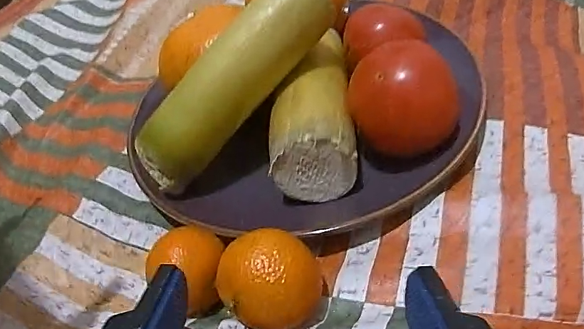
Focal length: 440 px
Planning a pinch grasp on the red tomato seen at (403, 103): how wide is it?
I'd put it at 4.7 cm.
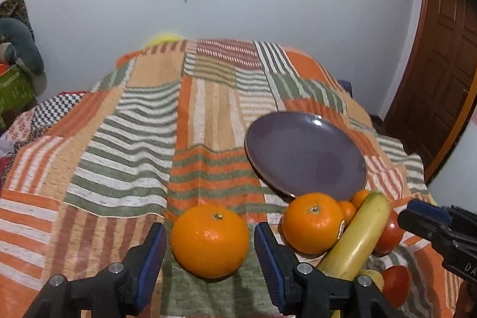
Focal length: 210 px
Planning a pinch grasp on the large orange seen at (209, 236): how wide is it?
I'd put it at 6.4 cm.
